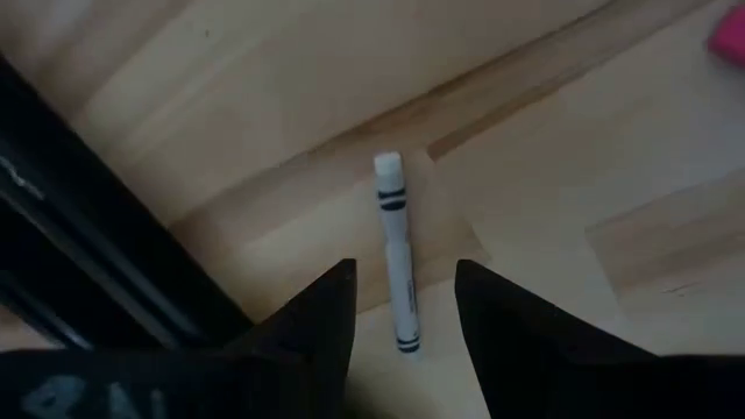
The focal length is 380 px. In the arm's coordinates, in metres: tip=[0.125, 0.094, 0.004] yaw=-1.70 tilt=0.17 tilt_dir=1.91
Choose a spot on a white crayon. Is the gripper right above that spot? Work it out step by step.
White crayon: at (395, 221)
Going straight down, the gripper lands at: (414, 244)
Error right in the picture: about -0.007 m
Error up in the picture: about 0.008 m
Picture right, in the arm's axes = (cos(yaw), sin(yaw)) = (cos(-1.70), sin(-1.70)) = (-0.129, -0.992)
Picture up, in the arm's axes = (-sin(yaw), cos(yaw)) = (0.992, -0.129)
Move = error right * picture right + error up * picture up = -0.007 * (-0.129, -0.992) + 0.008 * (0.992, -0.129) = (0.009, 0.006) m
Target = tip + move = (0.125, 0.094) + (0.009, 0.006) = (0.134, 0.100) m
Distance to move = sqrt(0.009^2 + 0.006^2) = 0.011 m
Lined up (within 0.02 m)? 0.011 < 0.02, so yes
